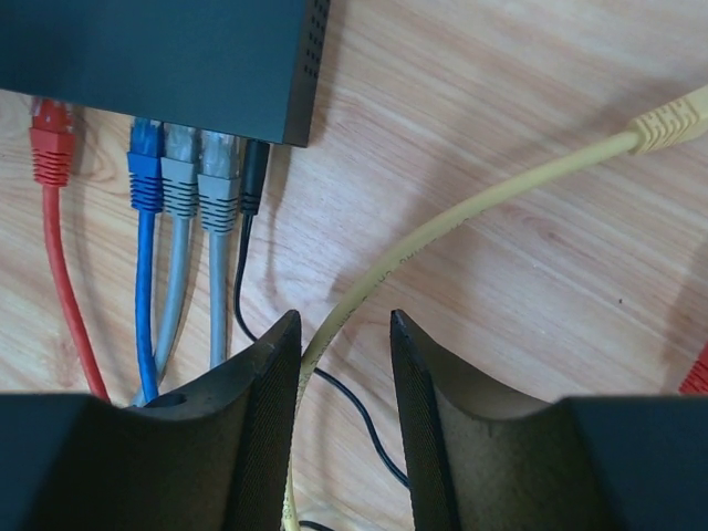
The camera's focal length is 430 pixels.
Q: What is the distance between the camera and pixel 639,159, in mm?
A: about 137 mm
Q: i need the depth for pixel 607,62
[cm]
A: about 13.3 cm
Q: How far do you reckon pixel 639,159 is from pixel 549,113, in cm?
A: about 3.3 cm
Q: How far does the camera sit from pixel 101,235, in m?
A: about 0.186 m
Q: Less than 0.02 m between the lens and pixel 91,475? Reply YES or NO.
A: NO
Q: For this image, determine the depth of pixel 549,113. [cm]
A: about 14.0 cm
